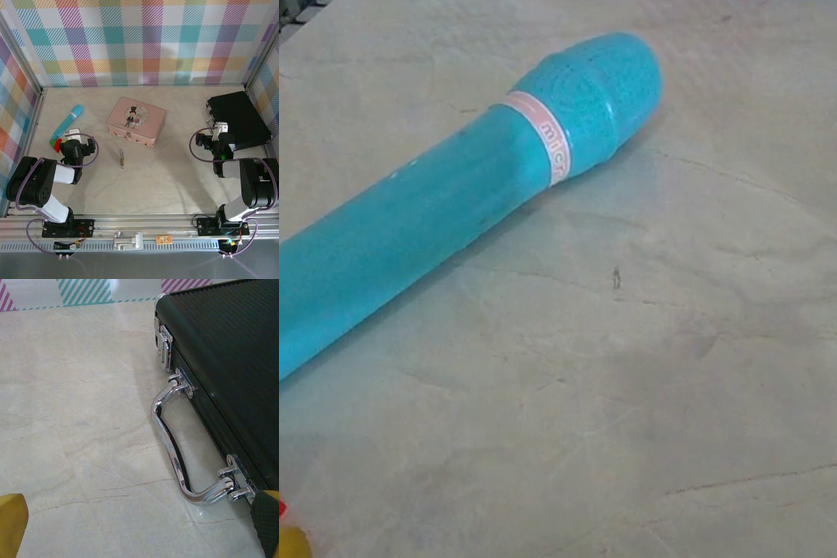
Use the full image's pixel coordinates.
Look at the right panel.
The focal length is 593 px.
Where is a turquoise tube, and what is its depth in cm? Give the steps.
Location: (401, 230)
Endpoints: (353, 198), (412, 284)
Size in the image = √((412 - 353)² + (284 - 198)²) = 104 px
Actual size ≈ 3.2 cm
Distance = focal length × actual size / size in the image = 593 × 3.2 / 104 = 18.2 cm
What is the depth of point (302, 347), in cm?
17.2
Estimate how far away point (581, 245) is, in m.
0.220
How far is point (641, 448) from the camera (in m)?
0.165
